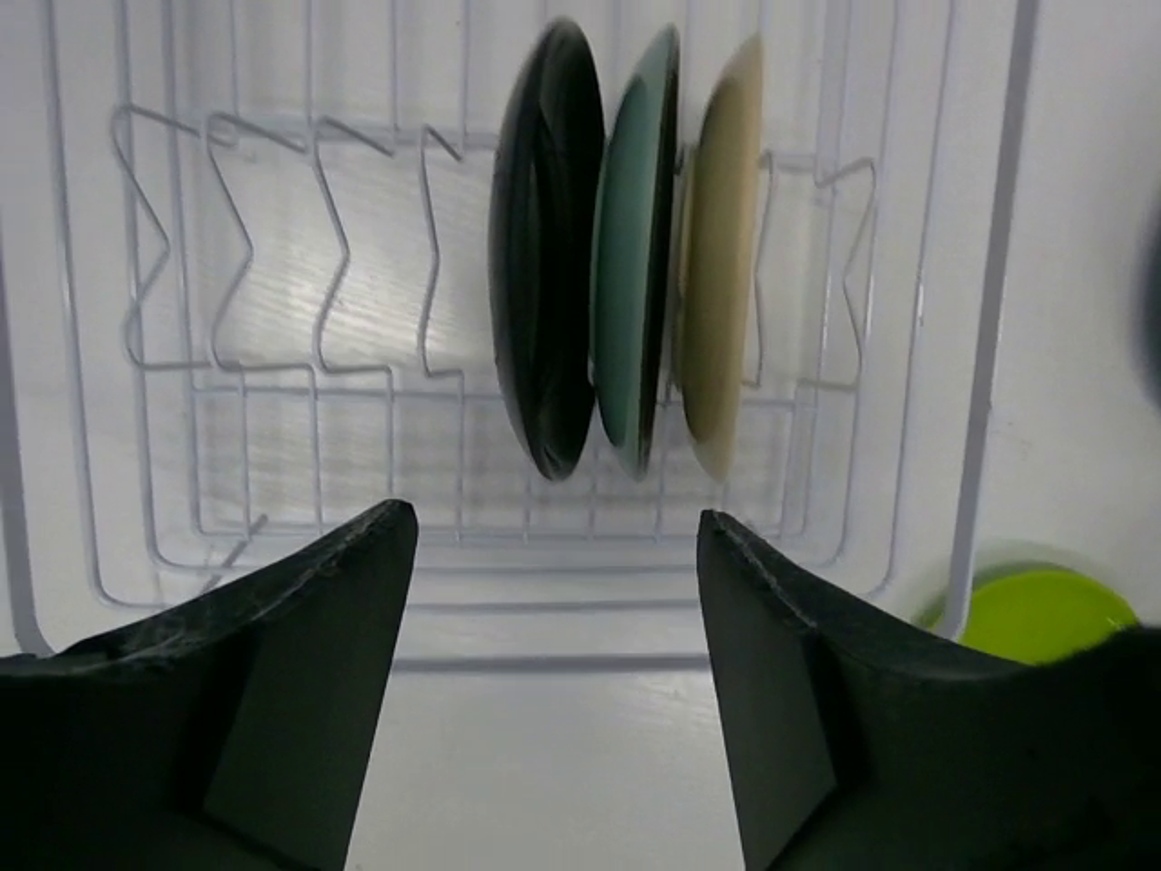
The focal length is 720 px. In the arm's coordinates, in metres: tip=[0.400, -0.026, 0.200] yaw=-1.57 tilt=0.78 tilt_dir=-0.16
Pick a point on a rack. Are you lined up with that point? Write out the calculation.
Rack: at (303, 325)
Spot straight below the gripper: (506, 433)
Error right in the picture ≈ -0.089 m
Error up in the picture ≈ 0.049 m
Picture right, in the arm's axes = (cos(yaw), sin(yaw)) = (cos(-1.57), sin(-1.57)) = (0.001, -1.000)
Picture up, in the arm's axes = (-sin(yaw), cos(yaw)) = (1.000, 0.001)
Move = error right × picture right + error up × picture up = -0.089 × (0.001, -1.000) + 0.049 × (1.000, 0.001) = (0.049, 0.089) m
Target = tip + move = (0.400, -0.026) + (0.049, 0.089) = (0.449, 0.063) m
Length of the move = √(0.049² + 0.089²) = 0.102 m
Lined up (within 0.02 m)? 0.102 ≥ 0.02, so no
